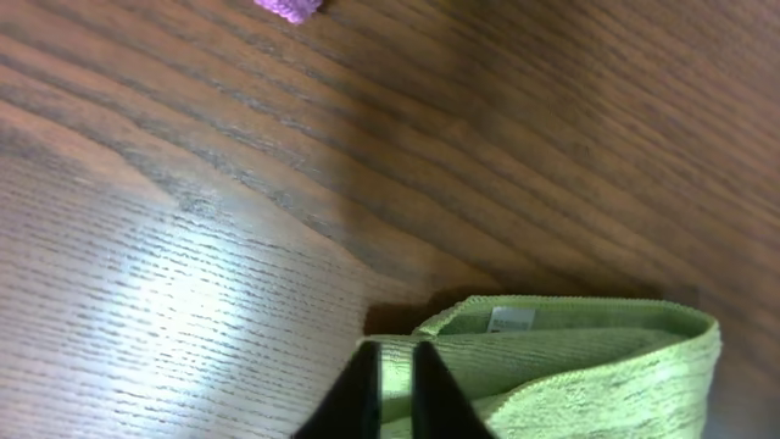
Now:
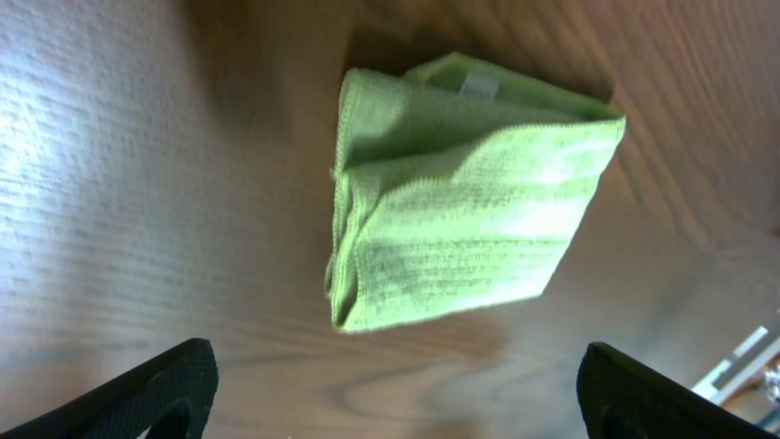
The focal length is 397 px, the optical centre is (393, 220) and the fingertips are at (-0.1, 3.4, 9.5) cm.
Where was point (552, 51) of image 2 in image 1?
[594, 265]
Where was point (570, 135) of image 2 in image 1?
[626, 372]
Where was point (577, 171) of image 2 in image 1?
[656, 407]
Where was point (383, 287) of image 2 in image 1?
out of view
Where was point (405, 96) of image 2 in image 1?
[415, 355]
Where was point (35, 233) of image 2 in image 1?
out of view
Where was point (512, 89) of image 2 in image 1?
[552, 314]
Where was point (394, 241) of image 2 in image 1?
out of view
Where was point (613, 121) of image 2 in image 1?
[693, 340]
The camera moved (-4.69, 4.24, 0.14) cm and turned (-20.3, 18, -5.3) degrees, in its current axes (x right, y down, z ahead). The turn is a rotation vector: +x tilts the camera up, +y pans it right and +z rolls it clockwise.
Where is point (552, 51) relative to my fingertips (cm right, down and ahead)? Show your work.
In image 1: (594, 265)
Lens distortion: small
Corrected for the turn = (594, 265) rotated by (20.3, -18, 5.3) degrees = (458, 135)
Disparity in x = 458 - 552 = -94 px
Pixels from centre = 458 - 393 = 65 px
Depth = (focal length * move right - pixels from centre * move ahead) / disparity = (397 * (-4.69) - 65 * 0.14) / (-94) = (-1861.93 - 9.1) / (-94) = -1871.03 / (-94) = 19.9 cm
Right of the camera = (x - centre x) * depth / focal length = (552 - 393) * 19.9 / 397 = 8.0 cm
Down from the camera = (y - centre y) * depth / focal length = (51 - 220) * 19.9 / 397 = -8.5 cm
From the fingertips = (right, down, depth) - fingertips = (8.0, -8.5, 19.9) - (-0.1, 3.4, 9.5) = (8.1, -11.9, 10.4) cm
Is that point where the fingertips would close? no
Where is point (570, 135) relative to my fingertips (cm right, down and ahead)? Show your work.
In image 1: (626, 372)
Lens distortion: small
Corrected for the turn = (626, 372) rotated by (20.3, -18, 5.3) degrees = (464, 228)
Disparity in x = 464 - 570 = -106 px
Pixels from centre = 464 - 393 = 71 px
Depth = (focal length * move right - pixels from centre * move ahead) / disparity = (397 * (-4.69) - 71 * 0.14) / (-106) = (-1861.93 - 9.94) / (-106) = -1871.87 / (-106) = 17.7 cm
Right of the camera = (x - centre x) * depth / focal length = (570 - 393) * 17.7 / 397 = 7.9 cm
Down from the camera = (y - centre y) * depth / focal length = (135 - 220) * 17.7 / 397 = -3.8 cm
From the fingertips = (right, down, depth) - fingertips = (7.9, -3.8, 17.7) - (-0.1, 3.4, 9.5) = (8.0, -7.2, 8.2) cm
Is that point where the fingertips would close? no
